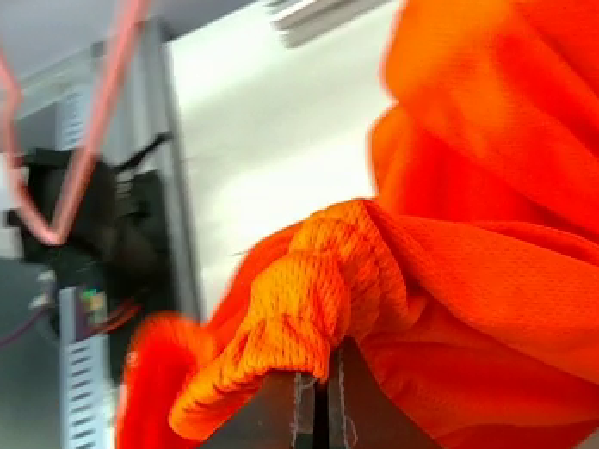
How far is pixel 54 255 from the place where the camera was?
1.610 ft

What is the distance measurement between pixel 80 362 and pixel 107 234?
147 millimetres

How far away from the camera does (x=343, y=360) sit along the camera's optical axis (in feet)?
0.401

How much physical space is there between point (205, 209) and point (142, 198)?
0.067 meters

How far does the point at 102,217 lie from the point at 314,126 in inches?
8.17

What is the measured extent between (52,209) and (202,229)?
6.00 inches

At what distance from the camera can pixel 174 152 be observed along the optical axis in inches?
25.91

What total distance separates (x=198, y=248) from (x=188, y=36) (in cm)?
25.7

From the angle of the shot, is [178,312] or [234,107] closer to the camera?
[178,312]

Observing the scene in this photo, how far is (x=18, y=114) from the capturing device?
2.567 feet

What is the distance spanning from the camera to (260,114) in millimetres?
641

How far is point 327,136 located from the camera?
599mm

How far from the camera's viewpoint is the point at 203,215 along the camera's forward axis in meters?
0.612

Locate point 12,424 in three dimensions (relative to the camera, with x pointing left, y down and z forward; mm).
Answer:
(250, 175, 588)

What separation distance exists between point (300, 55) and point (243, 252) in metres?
0.206

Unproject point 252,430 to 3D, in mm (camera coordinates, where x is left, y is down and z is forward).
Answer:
(6, 28, 90)

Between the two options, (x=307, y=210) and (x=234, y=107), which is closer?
(x=307, y=210)

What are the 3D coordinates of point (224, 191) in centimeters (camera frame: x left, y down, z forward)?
(6.7, -2.9, 61.6)

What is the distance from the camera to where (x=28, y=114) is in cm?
77.3

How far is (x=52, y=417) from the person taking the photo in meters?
0.576
